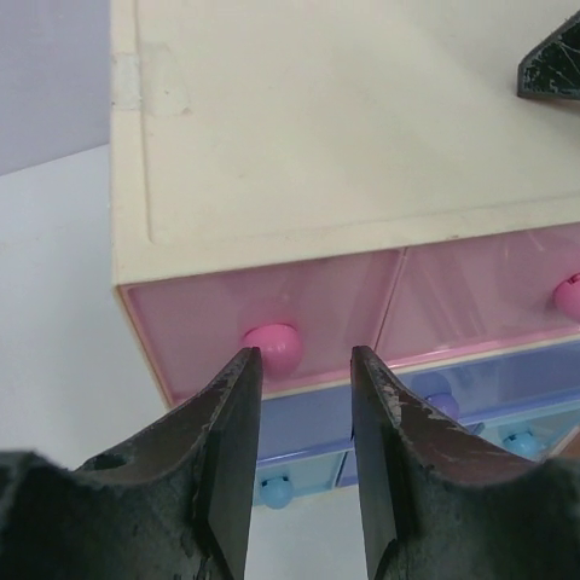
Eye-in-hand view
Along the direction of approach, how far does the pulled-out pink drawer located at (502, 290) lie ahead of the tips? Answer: I'd say 3.1cm.
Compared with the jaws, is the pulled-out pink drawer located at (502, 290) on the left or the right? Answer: The pulled-out pink drawer located at (502, 290)? right.
